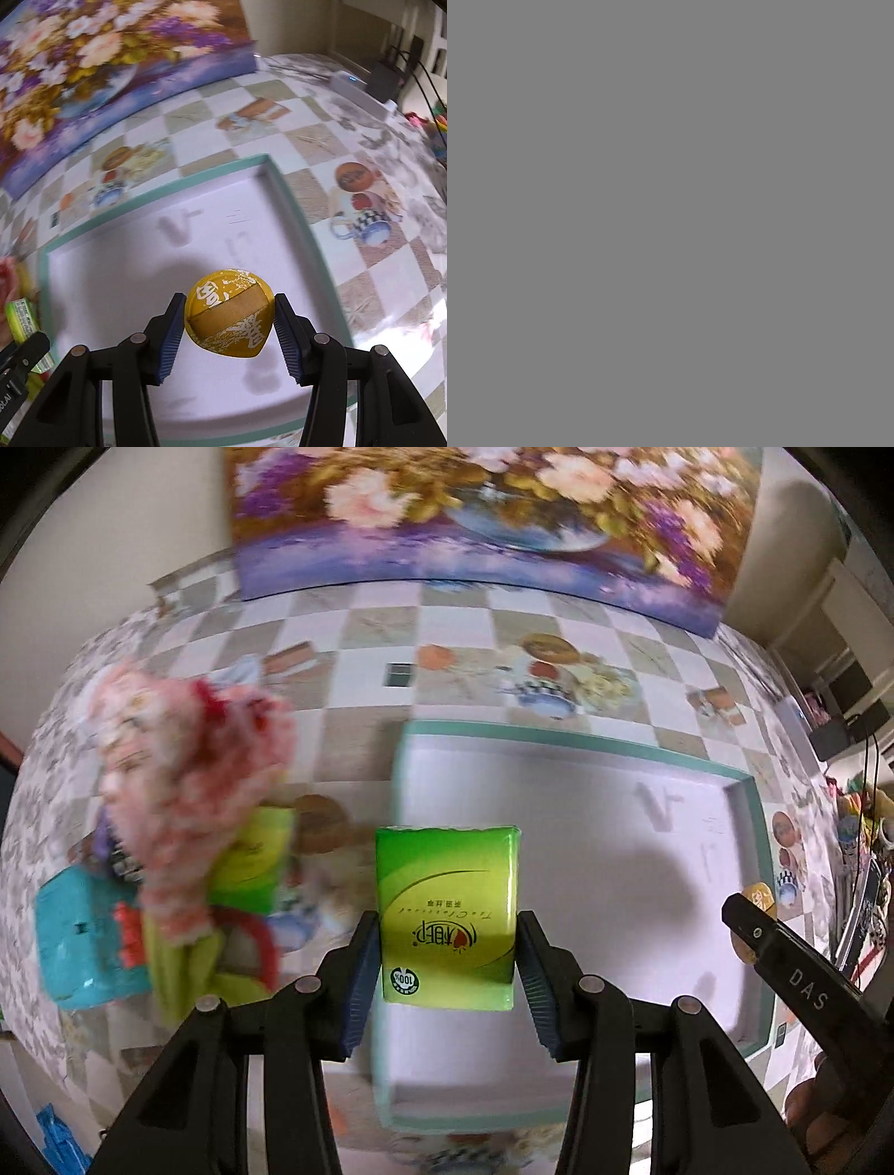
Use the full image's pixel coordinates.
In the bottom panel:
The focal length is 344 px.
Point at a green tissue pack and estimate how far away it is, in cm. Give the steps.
Location: (448, 918)
Opposite edges: (380, 918), (515, 918)
Size in the image = 515 - 380 = 135 px
Real size ~ 4.4 cm
Depth = focal length * real size / size in the image = 344 * 4.4 / 135 = 11.2 cm
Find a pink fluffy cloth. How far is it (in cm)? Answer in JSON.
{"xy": [191, 784], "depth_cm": 13.5}
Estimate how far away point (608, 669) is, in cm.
26.0
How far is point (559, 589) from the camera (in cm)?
29.0
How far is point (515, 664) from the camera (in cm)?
25.3
